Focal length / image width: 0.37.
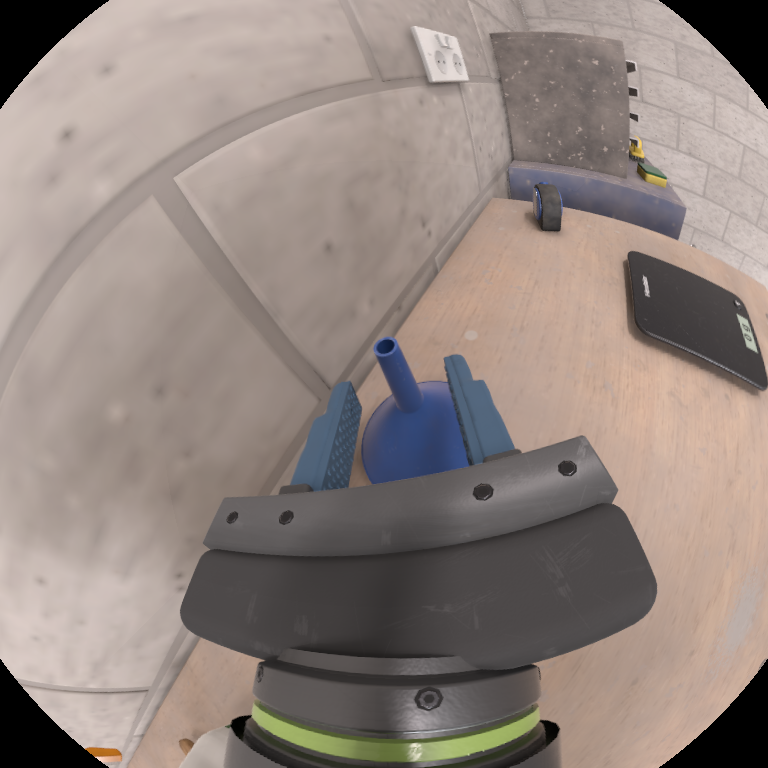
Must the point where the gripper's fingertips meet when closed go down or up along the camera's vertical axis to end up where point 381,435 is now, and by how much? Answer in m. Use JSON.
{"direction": "down", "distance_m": 0.036}

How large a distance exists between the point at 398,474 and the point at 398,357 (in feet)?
0.317

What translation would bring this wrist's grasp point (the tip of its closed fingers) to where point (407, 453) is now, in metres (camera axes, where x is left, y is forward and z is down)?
(-0.006, 0.028, 0.046)

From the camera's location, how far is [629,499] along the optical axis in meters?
0.149

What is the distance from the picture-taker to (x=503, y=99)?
0.393 meters

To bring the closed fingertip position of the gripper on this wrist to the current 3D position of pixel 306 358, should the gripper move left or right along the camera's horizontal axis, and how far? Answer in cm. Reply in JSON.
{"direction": "left", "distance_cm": 7.2}

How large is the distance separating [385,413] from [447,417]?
43 mm

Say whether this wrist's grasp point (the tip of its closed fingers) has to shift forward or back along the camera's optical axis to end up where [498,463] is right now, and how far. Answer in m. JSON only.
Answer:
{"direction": "back", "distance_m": 0.092}

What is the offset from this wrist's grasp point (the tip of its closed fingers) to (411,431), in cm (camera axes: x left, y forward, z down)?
(-0.8, 2.0, 3.0)

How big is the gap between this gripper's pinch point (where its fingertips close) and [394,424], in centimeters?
3.7

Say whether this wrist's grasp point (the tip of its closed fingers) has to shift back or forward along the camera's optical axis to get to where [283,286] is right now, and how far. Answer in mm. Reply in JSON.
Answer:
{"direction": "forward", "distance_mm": 28}

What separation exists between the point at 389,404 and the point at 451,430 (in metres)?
0.046

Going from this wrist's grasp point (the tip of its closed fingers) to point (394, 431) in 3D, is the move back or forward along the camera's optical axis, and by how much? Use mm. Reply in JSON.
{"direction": "forward", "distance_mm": 28}

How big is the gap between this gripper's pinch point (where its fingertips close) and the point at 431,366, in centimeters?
12.6

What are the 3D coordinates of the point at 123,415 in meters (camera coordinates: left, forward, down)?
(0.146, 0.112, 0.018)

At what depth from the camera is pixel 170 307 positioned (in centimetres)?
12.2

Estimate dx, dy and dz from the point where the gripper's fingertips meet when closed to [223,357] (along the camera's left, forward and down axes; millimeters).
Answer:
(112, 7, -17)

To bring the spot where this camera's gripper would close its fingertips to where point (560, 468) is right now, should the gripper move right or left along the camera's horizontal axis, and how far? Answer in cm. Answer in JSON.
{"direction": "right", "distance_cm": 3.1}

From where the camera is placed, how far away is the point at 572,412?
204 mm

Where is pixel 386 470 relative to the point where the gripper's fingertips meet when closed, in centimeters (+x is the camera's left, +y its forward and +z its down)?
(0.7, 4.6, 6.3)
